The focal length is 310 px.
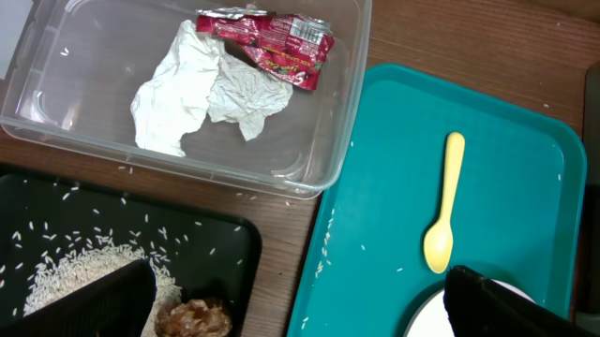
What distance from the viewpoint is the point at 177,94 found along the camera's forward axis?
0.957ft

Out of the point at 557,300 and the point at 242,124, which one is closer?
the point at 242,124

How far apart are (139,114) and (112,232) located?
4.64 inches

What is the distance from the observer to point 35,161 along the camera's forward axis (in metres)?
0.29

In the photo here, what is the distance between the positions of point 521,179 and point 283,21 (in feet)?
1.10

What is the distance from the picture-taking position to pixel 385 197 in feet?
1.11

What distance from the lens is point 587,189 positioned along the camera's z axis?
1.223ft

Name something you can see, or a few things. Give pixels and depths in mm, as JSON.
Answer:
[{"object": "red wrapper", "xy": [267, 37], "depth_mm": 308}]

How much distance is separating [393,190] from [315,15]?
203 millimetres

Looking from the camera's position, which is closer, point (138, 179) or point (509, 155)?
point (138, 179)

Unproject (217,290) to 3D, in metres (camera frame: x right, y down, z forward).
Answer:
(-0.083, 0.121, 0.301)

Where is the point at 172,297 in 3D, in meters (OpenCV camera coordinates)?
(-0.125, 0.124, 0.294)

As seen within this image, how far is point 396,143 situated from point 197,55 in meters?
0.23

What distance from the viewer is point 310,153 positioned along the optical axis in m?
0.33

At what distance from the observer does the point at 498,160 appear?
1.202 ft

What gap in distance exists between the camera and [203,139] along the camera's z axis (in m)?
0.31

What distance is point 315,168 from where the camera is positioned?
32.7cm

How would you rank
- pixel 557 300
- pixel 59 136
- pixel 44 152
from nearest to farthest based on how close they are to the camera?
pixel 59 136 < pixel 44 152 < pixel 557 300
